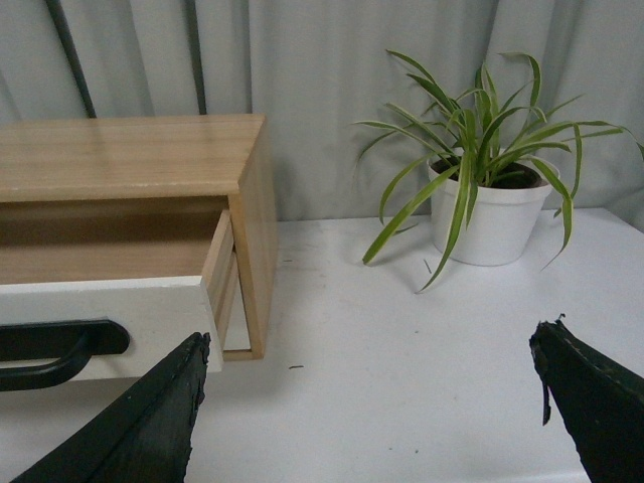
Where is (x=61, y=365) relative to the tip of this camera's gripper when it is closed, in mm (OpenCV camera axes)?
(-156, 46, 126)

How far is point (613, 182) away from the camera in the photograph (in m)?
0.697

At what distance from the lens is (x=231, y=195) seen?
336mm

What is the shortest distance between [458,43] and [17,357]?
0.621 meters

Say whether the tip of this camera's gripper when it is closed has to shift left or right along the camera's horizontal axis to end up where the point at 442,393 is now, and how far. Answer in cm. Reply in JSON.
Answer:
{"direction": "right", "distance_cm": 11.2}

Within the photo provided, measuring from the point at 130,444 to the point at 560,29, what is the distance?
702 mm

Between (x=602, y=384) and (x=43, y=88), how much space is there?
28.28 inches

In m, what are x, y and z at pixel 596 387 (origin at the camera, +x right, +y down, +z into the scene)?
(0.055, 0.028, 0.079)

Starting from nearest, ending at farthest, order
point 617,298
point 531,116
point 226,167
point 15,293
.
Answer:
point 15,293
point 226,167
point 617,298
point 531,116

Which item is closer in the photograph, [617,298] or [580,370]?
[580,370]

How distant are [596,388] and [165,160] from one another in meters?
0.382

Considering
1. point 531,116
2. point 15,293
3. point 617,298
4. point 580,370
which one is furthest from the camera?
point 531,116

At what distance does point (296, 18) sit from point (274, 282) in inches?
14.29

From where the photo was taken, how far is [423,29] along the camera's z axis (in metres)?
0.556

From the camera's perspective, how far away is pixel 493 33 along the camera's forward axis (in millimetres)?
548

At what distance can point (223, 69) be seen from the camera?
0.559 meters

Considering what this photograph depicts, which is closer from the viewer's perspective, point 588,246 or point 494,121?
point 494,121

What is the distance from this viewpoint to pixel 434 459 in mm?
343

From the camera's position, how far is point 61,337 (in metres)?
0.242

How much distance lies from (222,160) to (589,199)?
666mm

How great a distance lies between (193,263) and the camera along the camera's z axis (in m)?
0.373

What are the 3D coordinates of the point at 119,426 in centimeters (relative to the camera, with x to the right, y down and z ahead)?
(-3.5, 3.1, 6.8)

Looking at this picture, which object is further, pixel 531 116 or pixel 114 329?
pixel 531 116

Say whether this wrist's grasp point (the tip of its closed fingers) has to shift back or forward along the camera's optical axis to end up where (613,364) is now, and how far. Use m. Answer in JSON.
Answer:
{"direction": "back", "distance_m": 0.020}

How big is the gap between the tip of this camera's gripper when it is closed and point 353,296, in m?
0.440

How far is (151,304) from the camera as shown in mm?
242

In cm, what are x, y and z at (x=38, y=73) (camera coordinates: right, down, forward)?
(-40.0, -24.3, 56.0)
